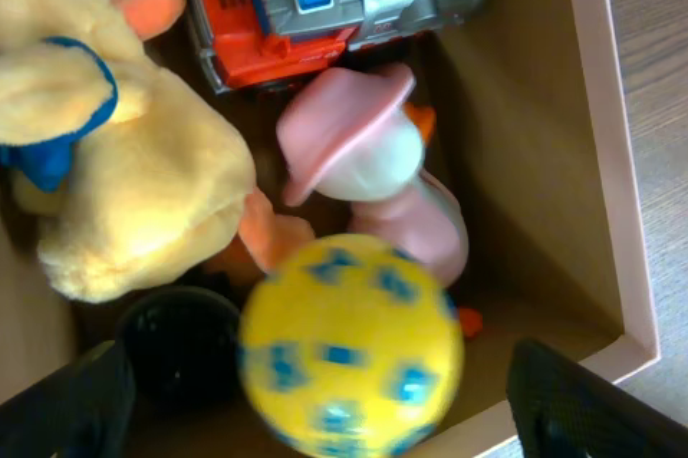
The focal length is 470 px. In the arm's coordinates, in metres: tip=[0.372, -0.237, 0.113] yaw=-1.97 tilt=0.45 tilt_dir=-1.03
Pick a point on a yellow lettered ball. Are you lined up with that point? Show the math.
Yellow lettered ball: at (352, 336)
Going straight down, the gripper lands at: (301, 337)
Gap right in the picture: about 0.012 m
Gap up in the picture: about 0.001 m
Picture right, in the arm's axes = (cos(yaw), sin(yaw)) = (cos(-1.97), sin(-1.97)) = (-0.389, -0.921)
Picture up, in the arm's axes = (-sin(yaw), cos(yaw)) = (0.921, -0.389)
Move = gap right * picture right + gap up * picture up = 0.012 * (-0.389, -0.921) + 0.001 * (0.921, -0.389) = (-0.004, -0.011) m
Target = tip + move = (0.372, -0.237) + (-0.004, -0.011) = (0.368, -0.248) m
Length of the move = sqrt((-0.004)^2 + (-0.011)^2) = 0.012 m
Lined up (within 0.02 m)? 0.012 < 0.02, so yes
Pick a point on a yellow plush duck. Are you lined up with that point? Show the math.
Yellow plush duck: at (86, 115)
Going straight down, the gripper lands at: (301, 337)
Gap right in the picture: about -0.049 m
Gap up in the picture: about 0.052 m
Picture right, in the arm's axes = (cos(yaw), sin(yaw)) = (cos(-1.97), sin(-1.97)) = (-0.389, -0.921)
Picture up, in the arm's axes = (-sin(yaw), cos(yaw)) = (0.921, -0.389)
Move = gap right * picture right + gap up * picture up = -0.049 * (-0.389, -0.921) + 0.052 * (0.921, -0.389) = (0.067, 0.025) m
Target = tip + move = (0.372, -0.237) + (0.067, 0.025) = (0.439, -0.212) m
Length of the move = sqrt(0.067^2 + 0.025^2) = 0.072 m
Lined up (within 0.02 m)? 0.072 >= 0.02, so no
